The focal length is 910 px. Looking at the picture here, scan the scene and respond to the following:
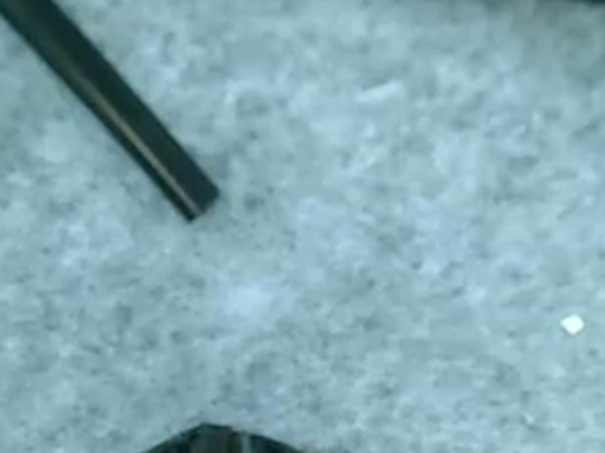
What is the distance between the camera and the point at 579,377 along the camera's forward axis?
10.5 centimetres

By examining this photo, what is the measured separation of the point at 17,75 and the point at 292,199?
0.103 feet

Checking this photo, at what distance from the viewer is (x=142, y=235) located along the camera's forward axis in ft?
0.338

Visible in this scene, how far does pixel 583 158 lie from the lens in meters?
0.095

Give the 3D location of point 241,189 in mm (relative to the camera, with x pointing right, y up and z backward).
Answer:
(-7, 4, -100)

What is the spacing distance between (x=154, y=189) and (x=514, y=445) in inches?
2.07

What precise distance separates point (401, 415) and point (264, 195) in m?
0.032

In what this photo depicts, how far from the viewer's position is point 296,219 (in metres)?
0.101

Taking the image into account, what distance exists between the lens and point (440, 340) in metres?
0.105

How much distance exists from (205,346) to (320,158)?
27 millimetres

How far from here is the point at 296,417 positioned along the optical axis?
0.110 meters

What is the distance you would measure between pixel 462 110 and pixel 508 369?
1.23 inches

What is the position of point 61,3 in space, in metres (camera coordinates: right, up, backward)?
(-0.024, 0.022, -0.093)

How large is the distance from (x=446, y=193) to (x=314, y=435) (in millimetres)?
35

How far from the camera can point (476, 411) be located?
0.108 m

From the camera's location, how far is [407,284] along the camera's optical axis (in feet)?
0.336

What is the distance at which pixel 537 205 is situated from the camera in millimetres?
97

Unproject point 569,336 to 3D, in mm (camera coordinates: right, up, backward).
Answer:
(30, -12, -103)
